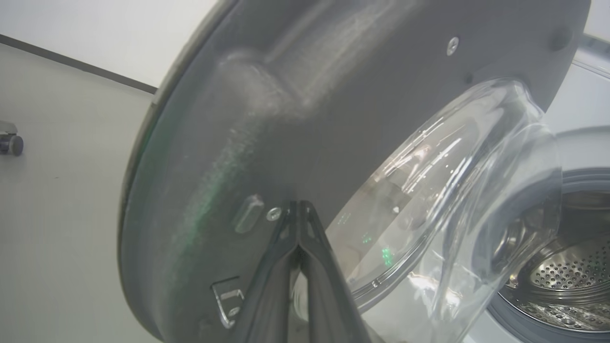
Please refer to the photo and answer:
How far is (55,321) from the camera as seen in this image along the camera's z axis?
37.9 centimetres

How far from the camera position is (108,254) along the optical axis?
0.474m

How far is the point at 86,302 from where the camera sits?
0.416 metres

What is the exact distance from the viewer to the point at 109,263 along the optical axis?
471 millimetres

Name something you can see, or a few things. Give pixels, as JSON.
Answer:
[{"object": "small caster wheel", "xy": [15, 143]}]

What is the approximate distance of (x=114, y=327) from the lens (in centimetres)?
41.0
